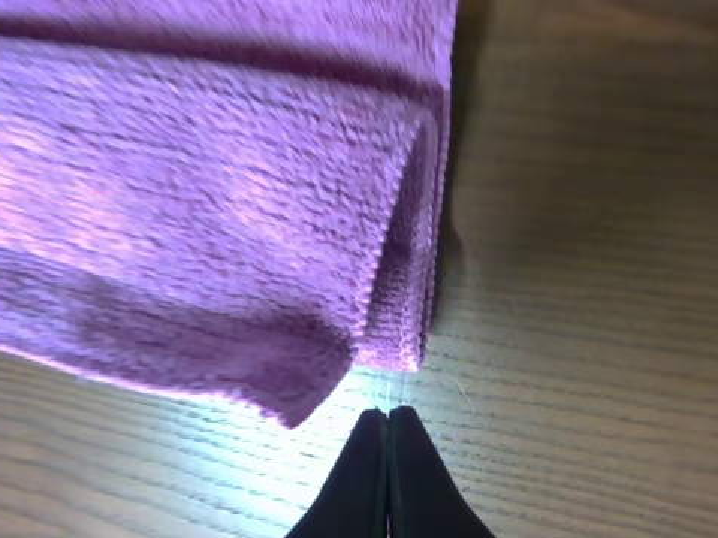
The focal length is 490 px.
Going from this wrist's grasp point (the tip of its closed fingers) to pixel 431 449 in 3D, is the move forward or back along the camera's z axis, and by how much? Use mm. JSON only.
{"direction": "back", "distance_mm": 20}

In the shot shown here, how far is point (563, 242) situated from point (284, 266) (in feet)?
0.242

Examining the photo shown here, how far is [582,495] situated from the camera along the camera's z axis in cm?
13.6

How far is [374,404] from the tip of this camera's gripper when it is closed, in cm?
4.9

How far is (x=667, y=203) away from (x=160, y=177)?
0.132m

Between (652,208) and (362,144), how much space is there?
2.91 inches

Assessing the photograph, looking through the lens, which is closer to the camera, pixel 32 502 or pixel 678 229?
pixel 678 229

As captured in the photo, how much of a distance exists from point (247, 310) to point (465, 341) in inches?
2.43

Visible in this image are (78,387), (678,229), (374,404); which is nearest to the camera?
(678,229)

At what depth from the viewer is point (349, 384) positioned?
0.144 metres

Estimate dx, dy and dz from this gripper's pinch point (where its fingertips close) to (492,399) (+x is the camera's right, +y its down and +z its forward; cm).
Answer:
(3.4, 0.3, 4.1)

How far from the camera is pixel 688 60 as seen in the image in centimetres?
10.9

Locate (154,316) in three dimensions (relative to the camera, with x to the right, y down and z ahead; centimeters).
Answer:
(-5.9, 1.4, 14.2)

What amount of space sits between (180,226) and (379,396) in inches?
2.93

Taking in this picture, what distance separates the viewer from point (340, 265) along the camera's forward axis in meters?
0.129

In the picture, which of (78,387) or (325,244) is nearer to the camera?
(325,244)

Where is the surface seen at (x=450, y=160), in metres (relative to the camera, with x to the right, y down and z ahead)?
(0.024, -0.028, 0.125)

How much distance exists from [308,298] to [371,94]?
5.5 cm

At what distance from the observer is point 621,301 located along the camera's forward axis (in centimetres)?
12.3

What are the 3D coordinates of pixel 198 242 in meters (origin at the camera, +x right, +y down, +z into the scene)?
(-0.044, -0.007, 0.137)

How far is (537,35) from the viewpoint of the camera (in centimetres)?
11.5

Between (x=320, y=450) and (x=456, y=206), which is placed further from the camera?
(x=320, y=450)

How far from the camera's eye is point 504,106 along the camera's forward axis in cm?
12.0

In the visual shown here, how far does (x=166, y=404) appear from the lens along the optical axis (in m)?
0.159

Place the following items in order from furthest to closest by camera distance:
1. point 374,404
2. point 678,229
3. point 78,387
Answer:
point 78,387, point 374,404, point 678,229

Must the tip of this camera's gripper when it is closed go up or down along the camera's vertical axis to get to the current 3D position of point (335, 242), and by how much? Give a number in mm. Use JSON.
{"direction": "up", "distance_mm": 41}

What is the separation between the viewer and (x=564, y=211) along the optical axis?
0.122 meters
